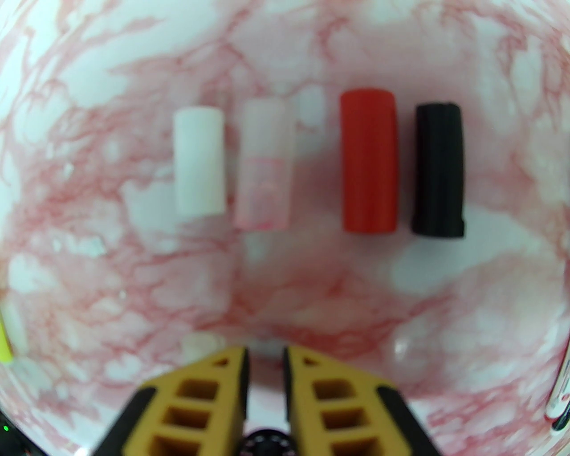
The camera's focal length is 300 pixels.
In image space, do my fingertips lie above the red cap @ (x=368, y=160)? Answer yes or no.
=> No
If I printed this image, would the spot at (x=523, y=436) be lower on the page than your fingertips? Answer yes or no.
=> Yes
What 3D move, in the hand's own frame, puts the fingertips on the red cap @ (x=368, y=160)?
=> 0.023 metres to the right, 0.064 metres up and 0.013 metres forward
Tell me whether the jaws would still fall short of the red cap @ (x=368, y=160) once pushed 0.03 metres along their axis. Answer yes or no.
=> No
